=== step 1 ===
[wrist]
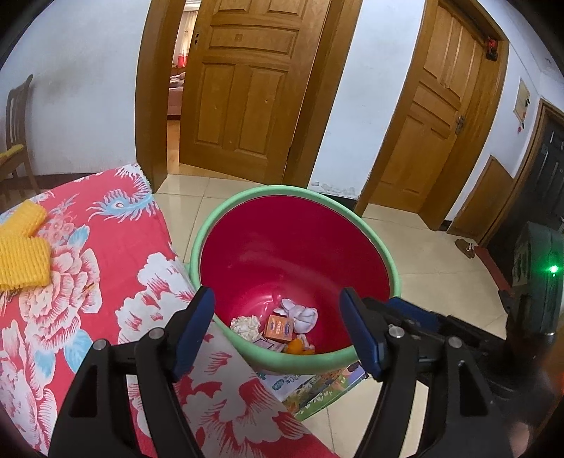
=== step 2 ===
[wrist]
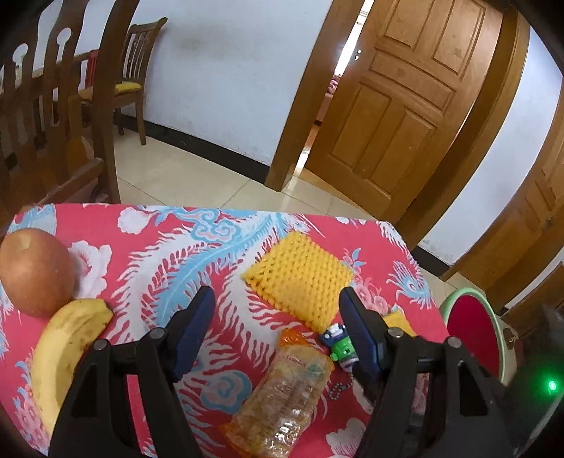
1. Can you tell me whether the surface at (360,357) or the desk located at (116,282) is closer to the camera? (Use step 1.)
surface at (360,357)
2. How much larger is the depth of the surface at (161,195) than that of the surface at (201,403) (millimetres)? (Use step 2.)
888
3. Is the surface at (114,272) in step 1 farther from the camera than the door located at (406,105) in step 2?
No.
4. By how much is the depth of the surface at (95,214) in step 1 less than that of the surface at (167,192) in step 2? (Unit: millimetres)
831
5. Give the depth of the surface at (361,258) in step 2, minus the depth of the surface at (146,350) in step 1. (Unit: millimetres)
190
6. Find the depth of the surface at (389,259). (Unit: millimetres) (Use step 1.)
248
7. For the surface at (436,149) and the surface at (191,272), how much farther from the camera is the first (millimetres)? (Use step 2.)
775
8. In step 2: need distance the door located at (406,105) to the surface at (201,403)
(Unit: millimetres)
1436
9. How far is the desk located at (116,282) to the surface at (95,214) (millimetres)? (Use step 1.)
113
